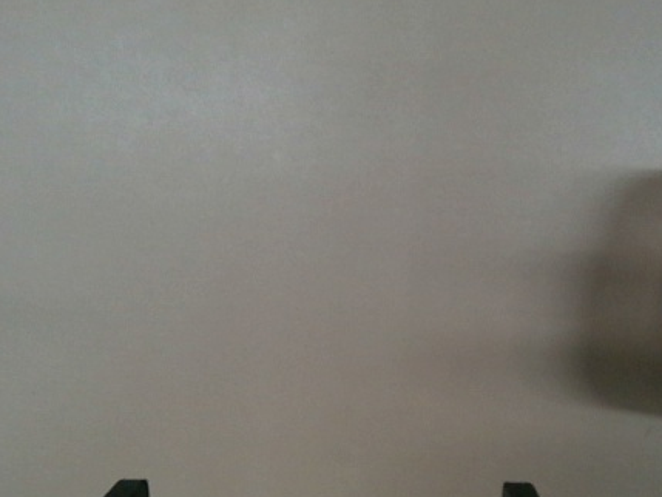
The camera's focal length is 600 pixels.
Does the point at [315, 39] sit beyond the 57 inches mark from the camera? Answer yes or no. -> No
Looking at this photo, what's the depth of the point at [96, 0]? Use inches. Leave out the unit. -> 23.9
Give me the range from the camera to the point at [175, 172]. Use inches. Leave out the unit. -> 24.4
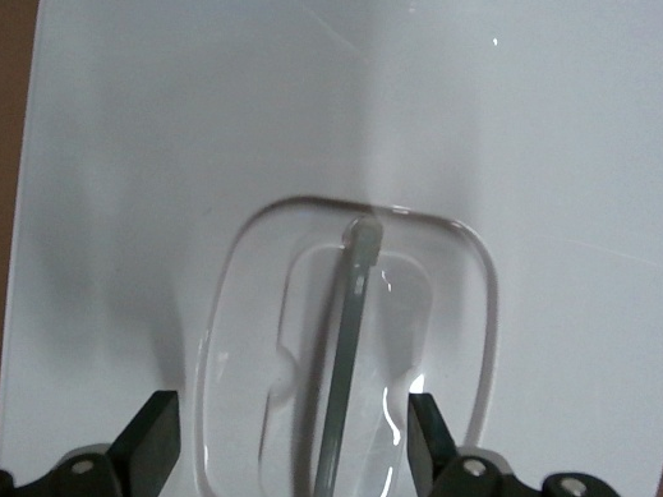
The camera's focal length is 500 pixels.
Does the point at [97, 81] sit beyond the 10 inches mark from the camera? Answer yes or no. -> No
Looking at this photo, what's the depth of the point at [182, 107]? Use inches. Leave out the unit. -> 6.3
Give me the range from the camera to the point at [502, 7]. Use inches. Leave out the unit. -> 6.3
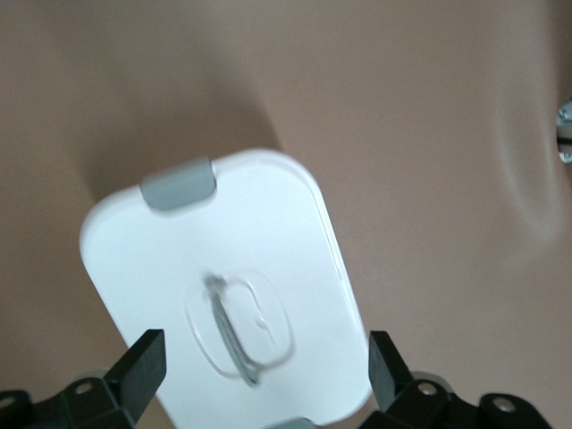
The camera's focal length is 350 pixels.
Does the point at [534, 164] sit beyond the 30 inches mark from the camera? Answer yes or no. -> No
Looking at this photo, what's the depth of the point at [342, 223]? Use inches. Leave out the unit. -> 19.0
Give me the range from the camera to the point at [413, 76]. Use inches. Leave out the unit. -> 17.1
